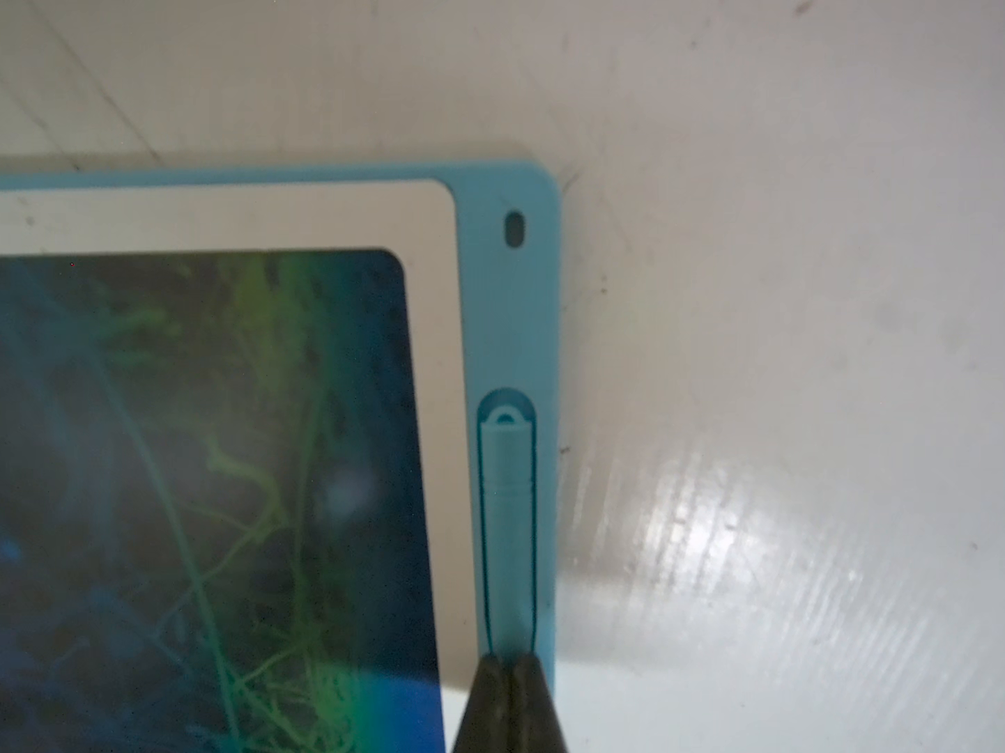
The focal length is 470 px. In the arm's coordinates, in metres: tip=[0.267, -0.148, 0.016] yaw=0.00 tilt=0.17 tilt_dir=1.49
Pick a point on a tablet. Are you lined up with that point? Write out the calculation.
Tablet: at (184, 425)
Spot straight below the gripper: (509, 663)
Gap right in the picture ≈ -0.055 m
Gap up in the picture ≈ 0.052 m
Picture right, in the arm's axes = (cos(yaw), sin(yaw)) = (cos(0.00), sin(0.00)) = (1.000, 0.000)
Picture up, in the arm's axes = (-sin(yaw), cos(yaw)) = (0.000, 1.000)
Move = gap right * picture right + gap up * picture up = -0.055 * (1.000, 0.000) + 0.052 * (0.000, 1.000) = (-0.055, 0.052) m
New position = tip + move = (0.267, -0.148) + (-0.055, 0.052) = (0.212, -0.096) m
Length of the move = sqrt((-0.055)^2 + 0.052^2) = 0.076 m
Lined up (within 0.02 m)? 0.076 >= 0.02, so no
